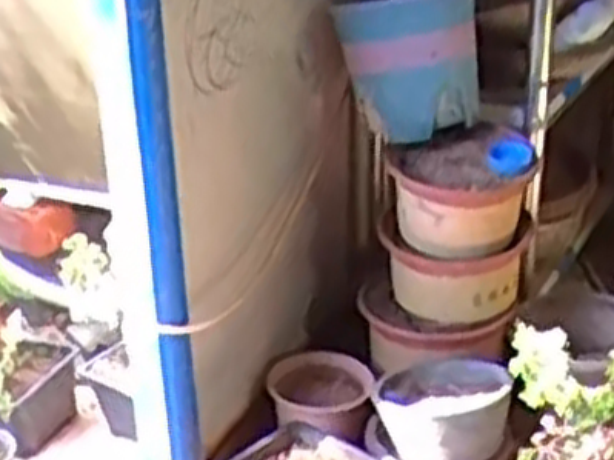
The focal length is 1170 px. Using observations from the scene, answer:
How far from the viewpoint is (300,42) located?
1622mm

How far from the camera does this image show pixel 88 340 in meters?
2.167

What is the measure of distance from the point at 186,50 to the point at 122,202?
0.200 meters

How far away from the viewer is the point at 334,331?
1.681m

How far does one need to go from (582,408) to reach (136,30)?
668 mm

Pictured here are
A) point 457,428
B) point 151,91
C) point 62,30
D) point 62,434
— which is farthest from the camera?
point 62,30

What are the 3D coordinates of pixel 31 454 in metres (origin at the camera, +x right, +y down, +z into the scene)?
(-0.410, 0.335, 1.757)

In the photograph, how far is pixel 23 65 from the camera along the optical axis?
2.215 meters

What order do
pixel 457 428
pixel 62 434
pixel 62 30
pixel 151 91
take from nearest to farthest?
pixel 151 91, pixel 457 428, pixel 62 434, pixel 62 30

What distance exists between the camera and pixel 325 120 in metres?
1.688

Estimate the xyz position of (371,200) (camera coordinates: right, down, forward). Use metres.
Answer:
(0.094, -0.042, 1.689)

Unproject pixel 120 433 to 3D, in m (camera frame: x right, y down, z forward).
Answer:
(-0.271, 0.296, 1.708)

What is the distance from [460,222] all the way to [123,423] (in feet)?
1.912

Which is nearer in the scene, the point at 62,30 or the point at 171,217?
the point at 171,217

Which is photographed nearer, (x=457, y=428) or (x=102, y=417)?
(x=457, y=428)

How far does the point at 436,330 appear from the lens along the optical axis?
165.0 cm

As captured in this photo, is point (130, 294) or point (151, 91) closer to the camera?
point (151, 91)

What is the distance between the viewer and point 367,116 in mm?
1679

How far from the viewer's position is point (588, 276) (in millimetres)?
2071

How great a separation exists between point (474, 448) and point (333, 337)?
0.996 ft

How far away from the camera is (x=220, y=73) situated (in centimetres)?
147.5

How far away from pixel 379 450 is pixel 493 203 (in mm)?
357

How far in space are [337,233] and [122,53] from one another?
0.500 meters
